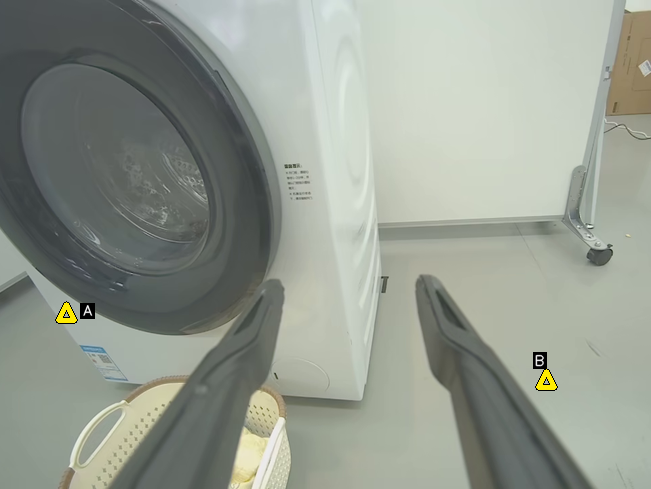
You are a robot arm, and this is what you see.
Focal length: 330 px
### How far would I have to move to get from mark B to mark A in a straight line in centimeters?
Just about 90.9 centimetres.

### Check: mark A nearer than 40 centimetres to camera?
No

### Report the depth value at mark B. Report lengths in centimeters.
About 59.8 centimetres from the camera.

